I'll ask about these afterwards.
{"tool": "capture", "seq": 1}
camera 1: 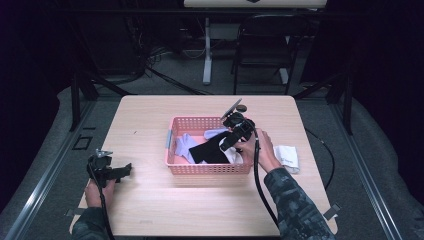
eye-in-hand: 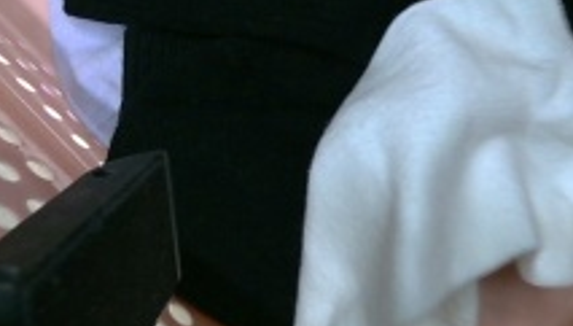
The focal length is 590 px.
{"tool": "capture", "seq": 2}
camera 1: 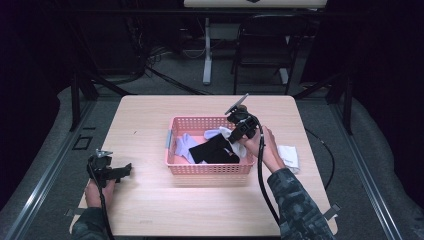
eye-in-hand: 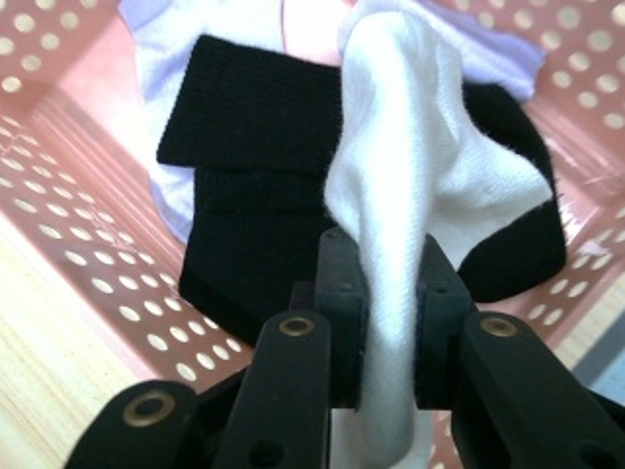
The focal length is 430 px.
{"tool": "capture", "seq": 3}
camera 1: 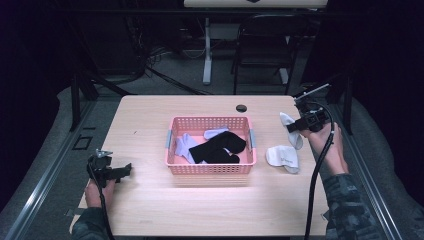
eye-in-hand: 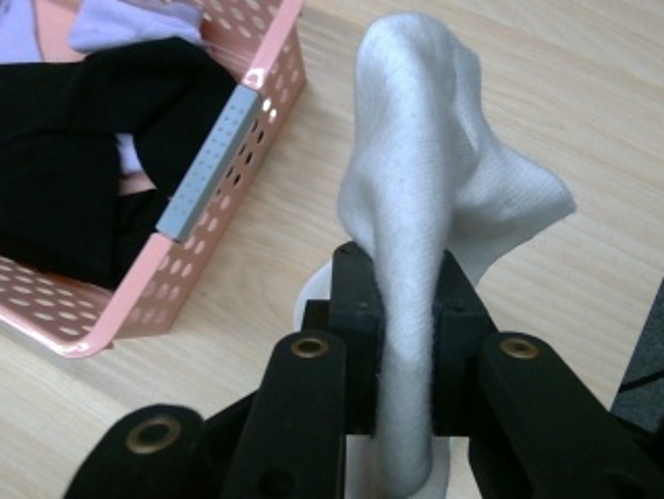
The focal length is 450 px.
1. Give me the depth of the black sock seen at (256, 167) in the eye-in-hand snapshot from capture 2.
0.199 m
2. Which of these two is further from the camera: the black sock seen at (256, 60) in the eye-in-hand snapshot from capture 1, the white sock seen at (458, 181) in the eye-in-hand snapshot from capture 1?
the black sock
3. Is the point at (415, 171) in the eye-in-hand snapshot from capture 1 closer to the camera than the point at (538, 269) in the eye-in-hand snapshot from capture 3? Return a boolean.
true
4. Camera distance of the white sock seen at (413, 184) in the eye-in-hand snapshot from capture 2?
0.076 m
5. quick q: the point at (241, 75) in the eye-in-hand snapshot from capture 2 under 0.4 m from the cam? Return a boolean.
true
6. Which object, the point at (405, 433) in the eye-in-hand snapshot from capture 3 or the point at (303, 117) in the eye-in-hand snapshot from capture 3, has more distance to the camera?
the point at (303, 117) in the eye-in-hand snapshot from capture 3
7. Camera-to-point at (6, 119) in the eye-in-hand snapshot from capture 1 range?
0.196 m
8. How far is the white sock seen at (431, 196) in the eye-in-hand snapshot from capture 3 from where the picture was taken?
0.076 m
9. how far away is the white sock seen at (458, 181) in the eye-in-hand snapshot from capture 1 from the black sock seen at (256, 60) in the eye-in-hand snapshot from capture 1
0.068 m
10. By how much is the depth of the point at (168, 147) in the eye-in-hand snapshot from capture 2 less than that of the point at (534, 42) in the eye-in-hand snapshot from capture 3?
0.065 m
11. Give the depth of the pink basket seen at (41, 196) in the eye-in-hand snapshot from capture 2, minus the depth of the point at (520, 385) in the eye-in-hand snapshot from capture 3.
0.123 m
